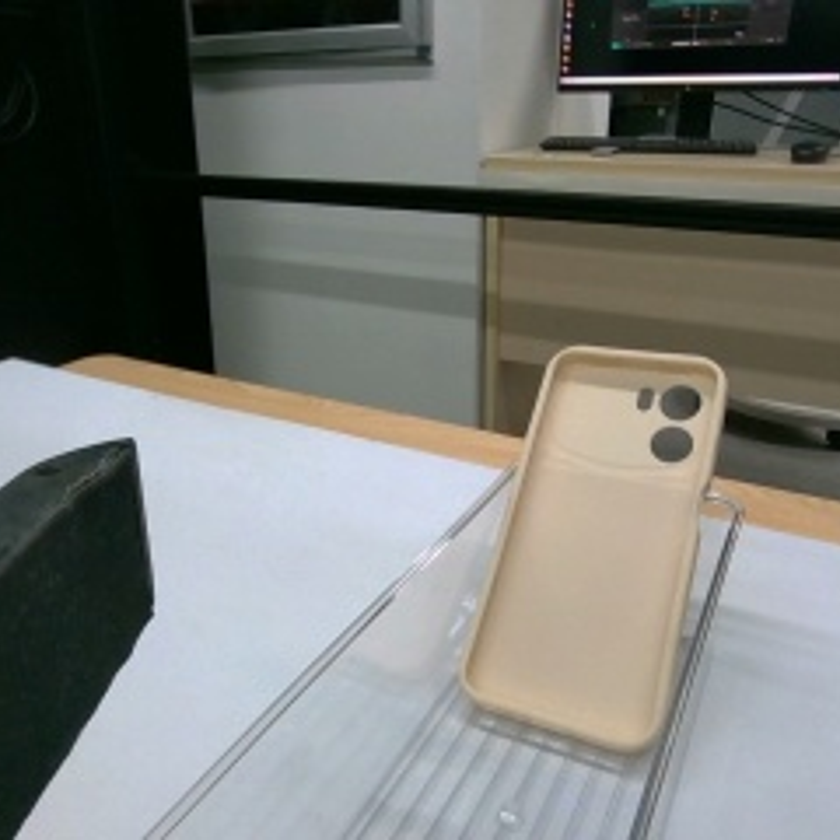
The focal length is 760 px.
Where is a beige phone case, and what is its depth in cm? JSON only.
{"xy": [572, 656], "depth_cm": 29.5}
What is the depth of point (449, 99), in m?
1.45
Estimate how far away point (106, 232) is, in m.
1.57
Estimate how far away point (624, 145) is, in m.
1.52
